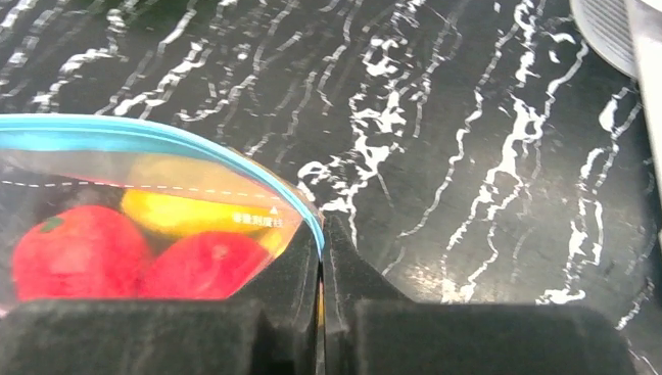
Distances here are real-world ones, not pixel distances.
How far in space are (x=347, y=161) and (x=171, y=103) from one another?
19.1 centimetres

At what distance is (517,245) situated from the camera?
0.30 m

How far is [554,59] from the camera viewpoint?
0.35m

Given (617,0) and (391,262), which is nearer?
(391,262)

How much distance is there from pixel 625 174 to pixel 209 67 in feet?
1.19

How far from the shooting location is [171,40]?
1.504ft

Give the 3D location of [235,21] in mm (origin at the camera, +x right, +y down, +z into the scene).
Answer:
(-98, -170, 447)

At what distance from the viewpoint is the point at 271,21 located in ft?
1.43

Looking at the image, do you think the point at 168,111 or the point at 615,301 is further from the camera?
the point at 168,111

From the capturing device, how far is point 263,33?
43.2 cm

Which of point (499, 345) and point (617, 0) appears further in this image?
point (617, 0)

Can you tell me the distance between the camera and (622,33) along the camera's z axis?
342 mm

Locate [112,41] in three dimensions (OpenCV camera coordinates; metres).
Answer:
(-0.242, -0.162, 0.480)

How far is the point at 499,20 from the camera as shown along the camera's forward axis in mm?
376

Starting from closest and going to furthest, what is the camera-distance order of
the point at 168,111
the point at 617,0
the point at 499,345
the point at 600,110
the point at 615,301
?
the point at 499,345, the point at 615,301, the point at 600,110, the point at 617,0, the point at 168,111

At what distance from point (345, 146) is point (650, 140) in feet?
0.70

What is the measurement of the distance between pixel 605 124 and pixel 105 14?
0.52m

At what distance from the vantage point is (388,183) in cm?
34.3

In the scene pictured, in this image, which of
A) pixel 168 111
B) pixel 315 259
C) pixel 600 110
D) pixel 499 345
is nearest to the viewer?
pixel 499 345

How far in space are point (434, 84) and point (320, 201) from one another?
0.14 m

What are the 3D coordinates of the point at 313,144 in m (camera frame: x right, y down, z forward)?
(-0.015, -0.036, 0.372)

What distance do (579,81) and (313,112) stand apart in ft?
0.70

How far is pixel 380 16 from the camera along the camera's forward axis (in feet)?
1.33
